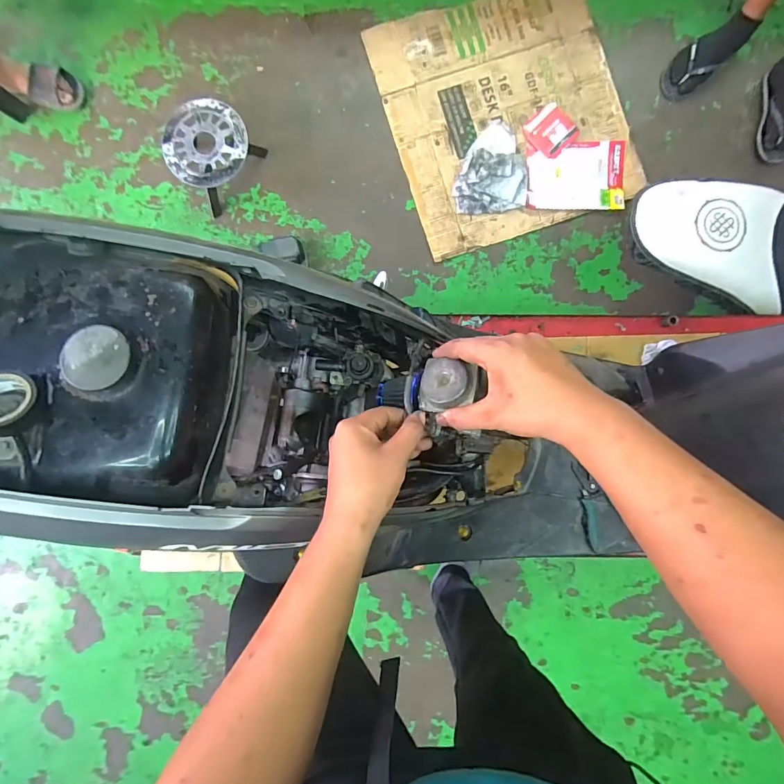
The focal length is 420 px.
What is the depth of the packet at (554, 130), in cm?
115.7
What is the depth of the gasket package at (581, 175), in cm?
115.8
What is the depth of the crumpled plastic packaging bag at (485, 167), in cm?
114.8
